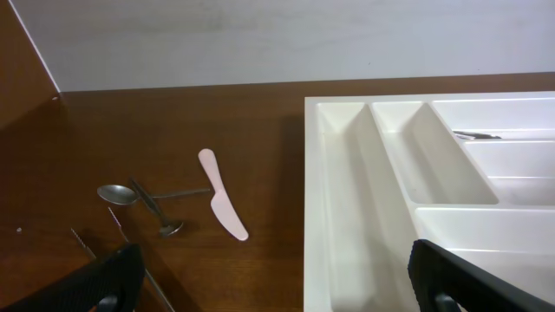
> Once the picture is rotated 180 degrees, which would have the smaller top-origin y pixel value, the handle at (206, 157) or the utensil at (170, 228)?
The utensil
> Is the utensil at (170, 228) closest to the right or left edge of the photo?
Left
